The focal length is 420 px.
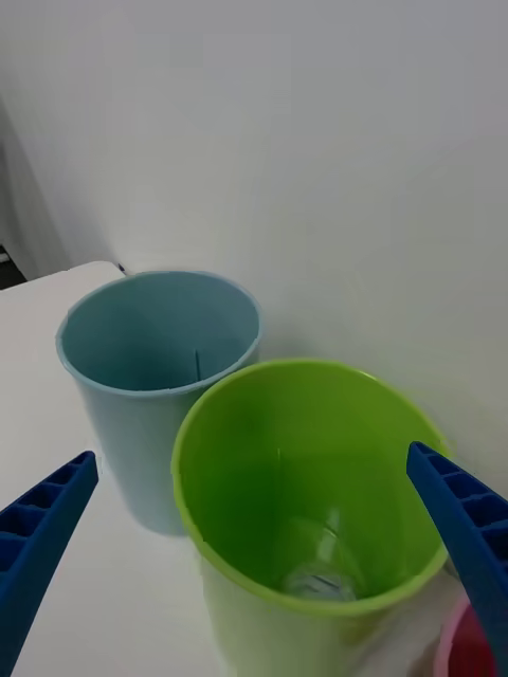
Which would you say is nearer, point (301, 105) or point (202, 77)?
point (301, 105)

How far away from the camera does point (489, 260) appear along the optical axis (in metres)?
0.284

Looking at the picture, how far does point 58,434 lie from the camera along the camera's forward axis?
526mm

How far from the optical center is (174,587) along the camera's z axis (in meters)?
0.389

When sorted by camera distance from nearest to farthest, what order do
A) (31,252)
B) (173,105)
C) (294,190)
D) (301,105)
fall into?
1. (301,105)
2. (294,190)
3. (173,105)
4. (31,252)

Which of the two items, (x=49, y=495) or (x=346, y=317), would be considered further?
(x=346, y=317)

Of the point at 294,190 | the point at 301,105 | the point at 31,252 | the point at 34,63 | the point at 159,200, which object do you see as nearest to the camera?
the point at 301,105

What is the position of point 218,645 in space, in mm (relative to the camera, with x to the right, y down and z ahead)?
(-27, 261, 352)

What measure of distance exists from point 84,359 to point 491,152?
345 mm

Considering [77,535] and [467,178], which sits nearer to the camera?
[467,178]

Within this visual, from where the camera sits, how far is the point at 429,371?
1.174ft

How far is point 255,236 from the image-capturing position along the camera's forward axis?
1.553 feet

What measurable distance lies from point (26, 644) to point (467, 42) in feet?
1.815

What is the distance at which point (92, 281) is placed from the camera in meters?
0.808

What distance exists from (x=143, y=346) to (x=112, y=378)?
0.156 ft

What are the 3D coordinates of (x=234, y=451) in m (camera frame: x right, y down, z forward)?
(-0.012, 0.087, 0.332)

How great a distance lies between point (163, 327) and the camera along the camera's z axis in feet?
1.480

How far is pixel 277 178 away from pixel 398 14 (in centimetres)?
16.8

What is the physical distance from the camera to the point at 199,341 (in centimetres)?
45.9

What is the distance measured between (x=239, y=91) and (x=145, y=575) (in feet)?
1.570

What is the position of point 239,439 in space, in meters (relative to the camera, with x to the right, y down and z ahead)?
(-0.008, 0.078, 0.330)

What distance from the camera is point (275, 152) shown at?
398 millimetres

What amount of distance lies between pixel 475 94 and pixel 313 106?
133 millimetres
